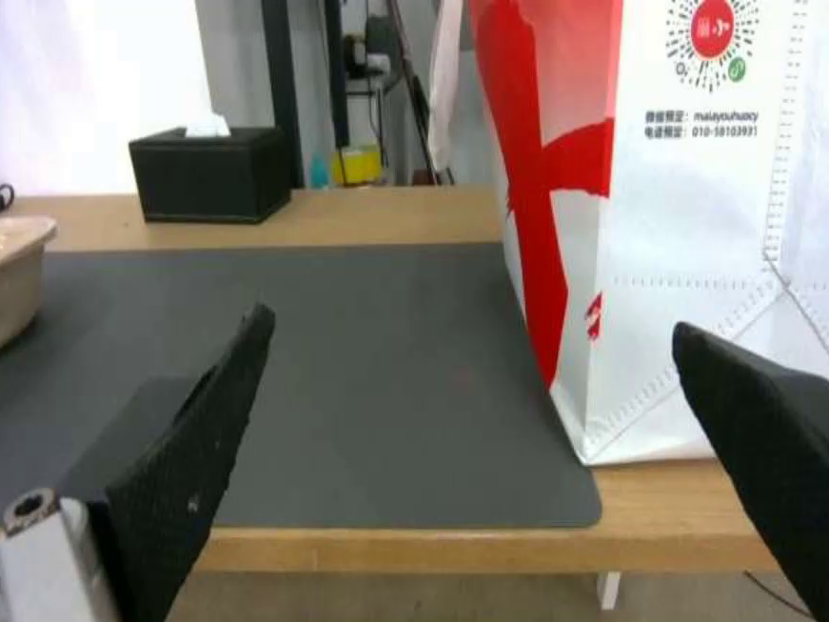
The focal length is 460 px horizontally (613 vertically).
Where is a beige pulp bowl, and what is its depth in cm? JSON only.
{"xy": [9, 255], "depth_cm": 38.5}
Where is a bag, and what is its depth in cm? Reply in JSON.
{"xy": [695, 149], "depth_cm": 23.2}
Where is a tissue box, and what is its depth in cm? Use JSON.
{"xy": [232, 179], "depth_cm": 67.8}
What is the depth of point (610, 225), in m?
0.246
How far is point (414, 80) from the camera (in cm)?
249.8
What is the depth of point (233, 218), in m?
0.700
